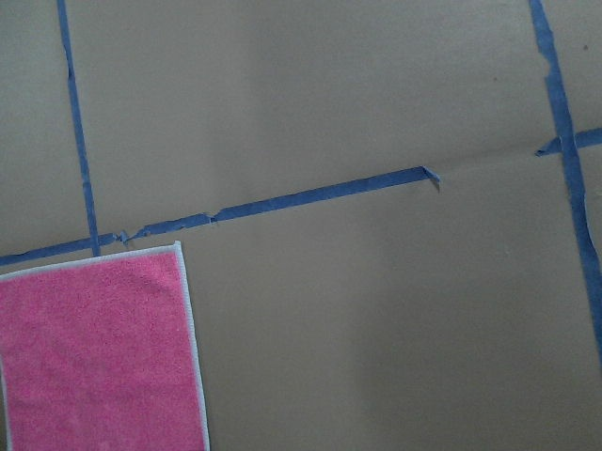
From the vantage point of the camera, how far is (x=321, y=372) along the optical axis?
338 mm

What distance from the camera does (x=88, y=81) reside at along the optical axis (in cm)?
42.0

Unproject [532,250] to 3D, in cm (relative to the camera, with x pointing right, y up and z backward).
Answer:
(15.3, -1.7, -28.9)

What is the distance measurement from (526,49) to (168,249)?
316mm

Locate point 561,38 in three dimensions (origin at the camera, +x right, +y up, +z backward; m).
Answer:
(0.169, 0.121, -0.283)

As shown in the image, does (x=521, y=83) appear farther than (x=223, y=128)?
No

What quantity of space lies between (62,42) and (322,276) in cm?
35.1

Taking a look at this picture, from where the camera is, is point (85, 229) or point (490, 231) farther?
point (85, 229)

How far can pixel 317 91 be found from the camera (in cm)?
34.0

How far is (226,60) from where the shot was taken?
0.369 m

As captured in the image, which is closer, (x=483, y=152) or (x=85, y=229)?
(x=483, y=152)

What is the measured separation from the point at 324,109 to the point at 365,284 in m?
0.138

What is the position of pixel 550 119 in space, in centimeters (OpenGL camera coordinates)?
(16.3, 6.9, -28.5)

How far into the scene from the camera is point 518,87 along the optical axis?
0.958 feet

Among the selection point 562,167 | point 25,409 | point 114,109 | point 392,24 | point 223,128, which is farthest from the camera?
point 25,409

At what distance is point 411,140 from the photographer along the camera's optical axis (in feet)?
1.035

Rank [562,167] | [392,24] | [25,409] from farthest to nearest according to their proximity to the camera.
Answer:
1. [25,409]
2. [392,24]
3. [562,167]

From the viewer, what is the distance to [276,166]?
0.352 m

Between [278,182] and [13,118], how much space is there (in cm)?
31.2

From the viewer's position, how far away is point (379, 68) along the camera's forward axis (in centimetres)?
32.4

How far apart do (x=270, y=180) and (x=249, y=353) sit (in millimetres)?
144

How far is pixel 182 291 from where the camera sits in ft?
1.242

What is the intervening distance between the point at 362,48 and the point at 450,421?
279 mm
